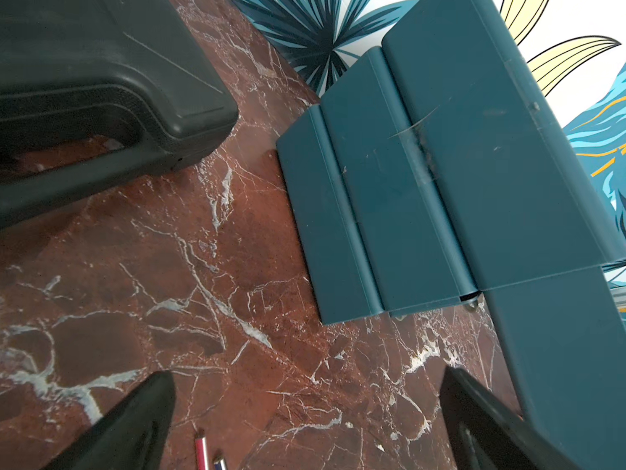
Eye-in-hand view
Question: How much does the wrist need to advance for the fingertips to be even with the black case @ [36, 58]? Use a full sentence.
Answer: Along where the gripper points, the separation between its tips and the black case @ [36, 58] is 0.094 m.

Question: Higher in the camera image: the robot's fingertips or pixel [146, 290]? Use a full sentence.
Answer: Pixel [146, 290] is higher in the camera image.

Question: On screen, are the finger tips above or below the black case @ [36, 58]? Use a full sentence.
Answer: In the picture, the finger tips are below the black case @ [36, 58].

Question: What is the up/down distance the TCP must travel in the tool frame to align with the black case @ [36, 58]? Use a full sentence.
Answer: The TCP, moving up or down in the tool frame to center on the black case @ [36, 58], needs to go 0.092 m up.

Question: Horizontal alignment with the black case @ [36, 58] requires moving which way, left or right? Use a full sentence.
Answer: To reach the black case @ [36, 58], the hand has to go left.

